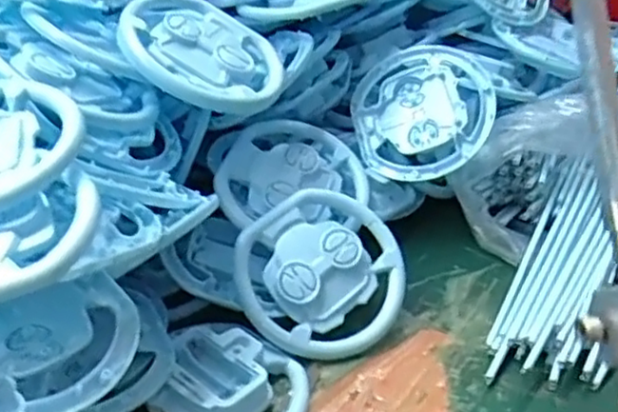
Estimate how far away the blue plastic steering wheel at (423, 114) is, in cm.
50.1
